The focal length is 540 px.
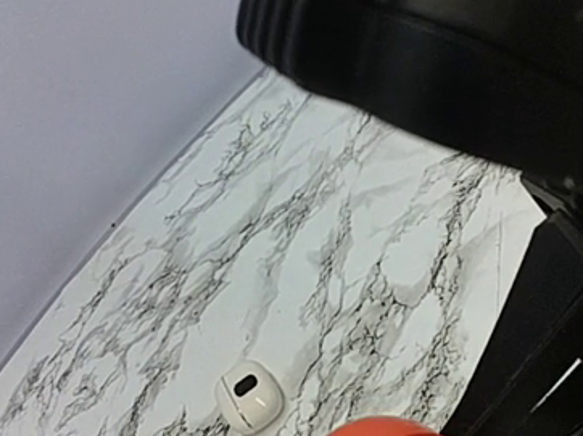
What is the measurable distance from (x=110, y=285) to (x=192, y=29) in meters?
0.334

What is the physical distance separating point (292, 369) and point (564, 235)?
322 millimetres

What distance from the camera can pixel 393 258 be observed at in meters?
0.414

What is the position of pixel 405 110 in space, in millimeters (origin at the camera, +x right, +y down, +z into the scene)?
(7, -7, 33)

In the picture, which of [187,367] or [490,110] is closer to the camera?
[490,110]

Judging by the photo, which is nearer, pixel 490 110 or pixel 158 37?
pixel 490 110

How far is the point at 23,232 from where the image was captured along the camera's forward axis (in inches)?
23.47

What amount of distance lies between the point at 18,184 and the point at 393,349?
0.461 metres

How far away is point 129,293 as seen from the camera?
544 millimetres

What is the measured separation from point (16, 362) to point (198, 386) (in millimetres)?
291

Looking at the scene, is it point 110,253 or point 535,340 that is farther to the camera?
point 110,253

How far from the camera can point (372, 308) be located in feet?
1.292

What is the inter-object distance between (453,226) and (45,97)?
461mm

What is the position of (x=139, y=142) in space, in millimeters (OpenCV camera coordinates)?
(-192, -94, 664)

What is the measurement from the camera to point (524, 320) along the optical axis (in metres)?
0.098

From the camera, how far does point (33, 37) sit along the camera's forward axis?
541 mm

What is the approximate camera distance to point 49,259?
2.057 ft

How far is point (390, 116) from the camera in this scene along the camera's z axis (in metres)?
0.034

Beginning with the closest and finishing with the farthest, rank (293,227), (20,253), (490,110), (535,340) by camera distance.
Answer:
(490,110)
(535,340)
(293,227)
(20,253)

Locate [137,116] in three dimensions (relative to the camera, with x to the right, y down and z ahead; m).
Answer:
(-0.193, -0.125, 0.654)

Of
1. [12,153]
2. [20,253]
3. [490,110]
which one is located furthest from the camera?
[20,253]

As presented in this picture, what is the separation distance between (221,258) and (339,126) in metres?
0.180

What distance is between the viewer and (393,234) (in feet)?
1.404
